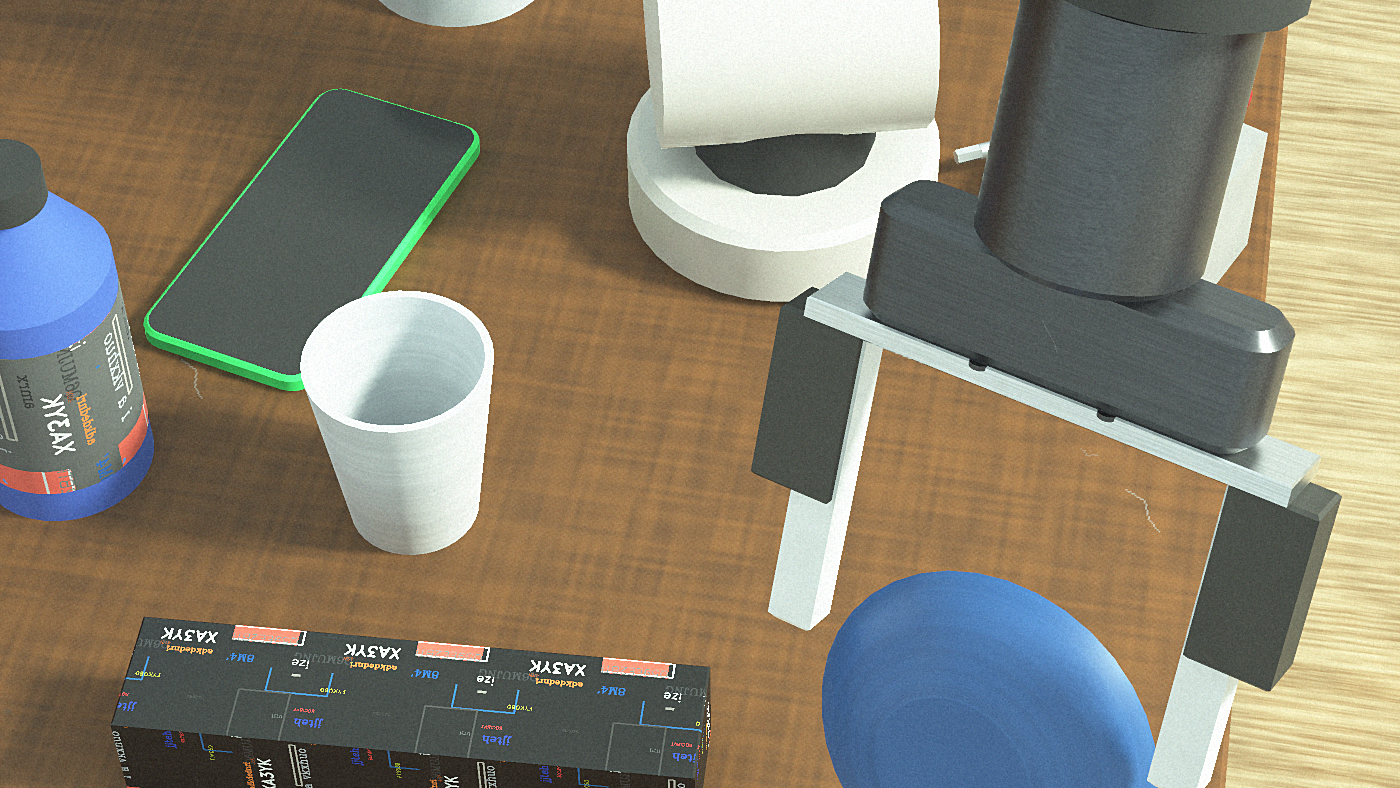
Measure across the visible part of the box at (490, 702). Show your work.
Actual size: about 19.1 cm
Endpoints: (117, 702), (710, 702)
Size in the image = 710 - 117 = 593 px
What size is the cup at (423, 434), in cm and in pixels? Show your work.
Actual size: about 9.2 cm
Endpoints: (373, 294), (460, 537)
Size in the image = sqrt((460 - 373)^2 + (537 - 294)^2) = 258 px
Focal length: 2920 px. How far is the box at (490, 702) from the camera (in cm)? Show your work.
Distance = focal length * actual size / size in the image = 2920 * 19.1 / 593 = 94.1 cm
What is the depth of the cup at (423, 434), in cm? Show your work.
Distance = focal length * actual size / size in the image = 2920 * 9.2 / 258 = 104.1 cm
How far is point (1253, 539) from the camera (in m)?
0.68
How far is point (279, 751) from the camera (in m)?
0.94
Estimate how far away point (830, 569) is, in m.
0.76
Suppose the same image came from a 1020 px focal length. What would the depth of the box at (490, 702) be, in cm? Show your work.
Distance = focal length * actual size / size in the image = 1020 * 19.1 / 593 = 32.9 cm
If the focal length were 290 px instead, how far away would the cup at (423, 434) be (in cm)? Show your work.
Distance = focal length * actual size / size in the image = 290 * 9.2 / 258 = 10.3 cm
